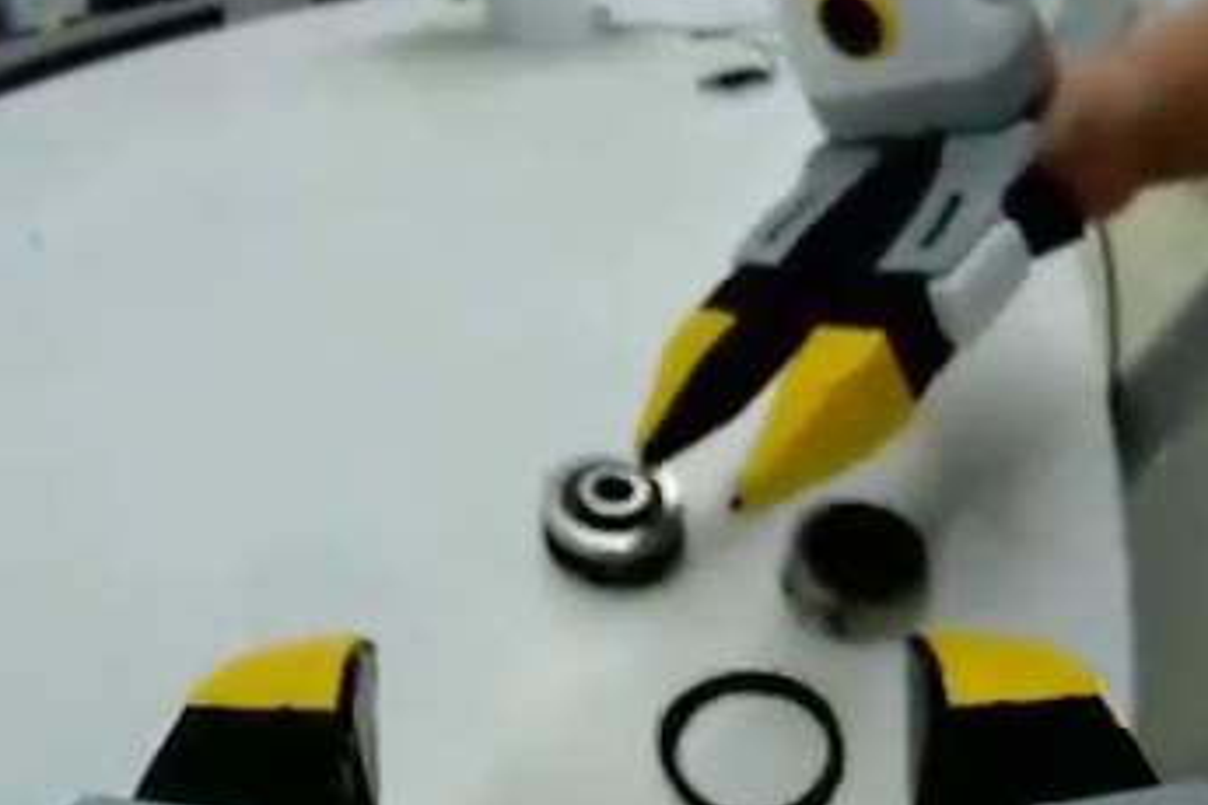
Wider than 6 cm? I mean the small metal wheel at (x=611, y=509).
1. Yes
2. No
2. No
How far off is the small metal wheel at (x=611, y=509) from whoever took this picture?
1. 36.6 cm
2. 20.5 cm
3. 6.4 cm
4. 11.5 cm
2. 20.5 cm
